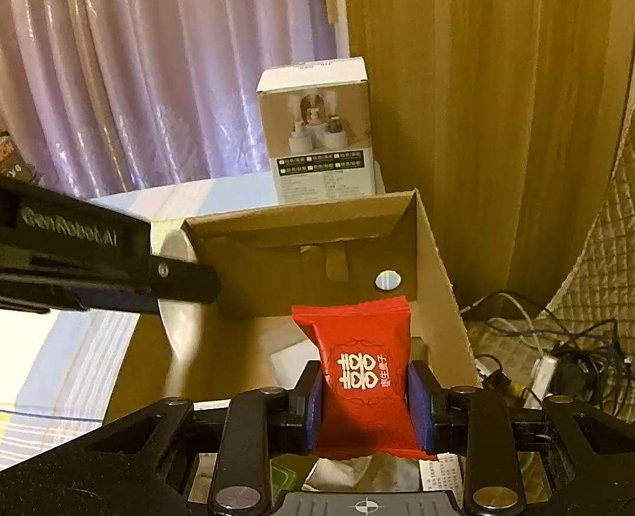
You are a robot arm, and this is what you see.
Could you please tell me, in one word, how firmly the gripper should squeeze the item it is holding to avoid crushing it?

Gently

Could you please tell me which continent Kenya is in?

Kenya is in Africa.

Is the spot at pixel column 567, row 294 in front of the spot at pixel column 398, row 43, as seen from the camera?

No

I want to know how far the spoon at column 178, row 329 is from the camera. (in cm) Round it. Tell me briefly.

It's roughly 19 cm from the lens.

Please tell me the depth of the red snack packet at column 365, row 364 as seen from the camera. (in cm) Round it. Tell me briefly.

I'd say 13 cm.

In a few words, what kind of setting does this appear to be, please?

An indoor room with curtains

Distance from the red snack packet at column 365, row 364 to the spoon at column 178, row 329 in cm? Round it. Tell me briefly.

My estimate is 10 cm.

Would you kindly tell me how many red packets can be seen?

Just one red packet

